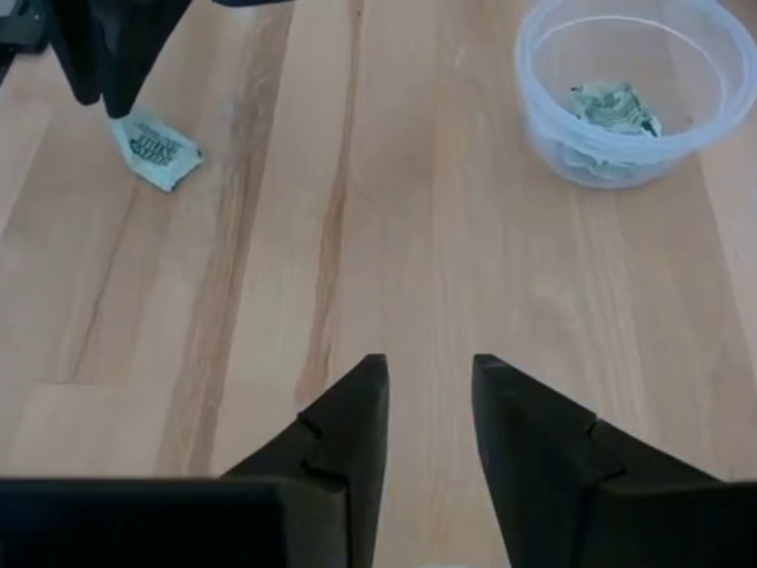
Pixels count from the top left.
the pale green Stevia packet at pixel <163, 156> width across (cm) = 3.2
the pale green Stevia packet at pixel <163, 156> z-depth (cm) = 28.5
